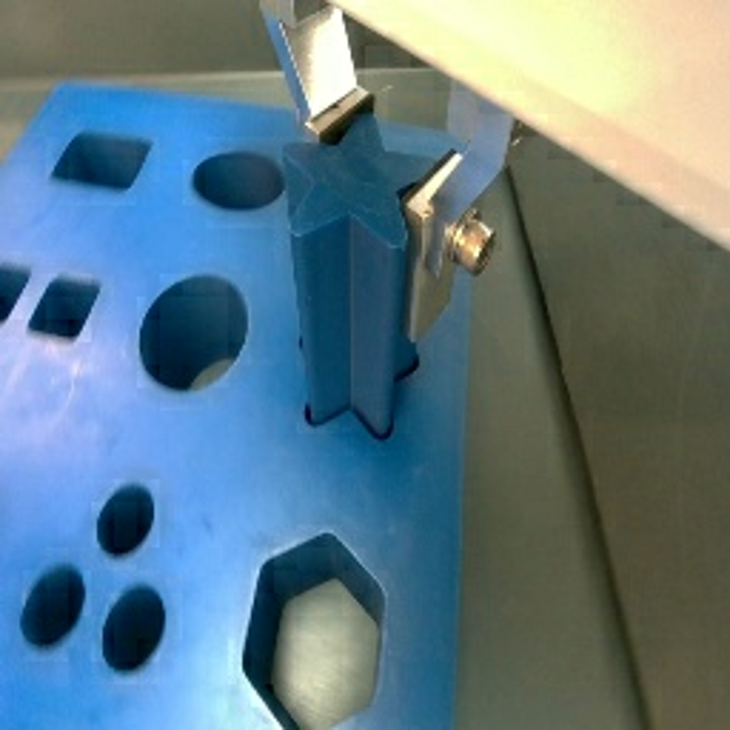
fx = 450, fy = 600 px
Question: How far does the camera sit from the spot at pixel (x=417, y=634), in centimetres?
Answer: 12.7cm

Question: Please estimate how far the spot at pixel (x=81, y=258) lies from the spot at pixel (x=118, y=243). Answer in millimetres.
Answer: 15mm

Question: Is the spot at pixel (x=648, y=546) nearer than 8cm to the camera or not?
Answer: no

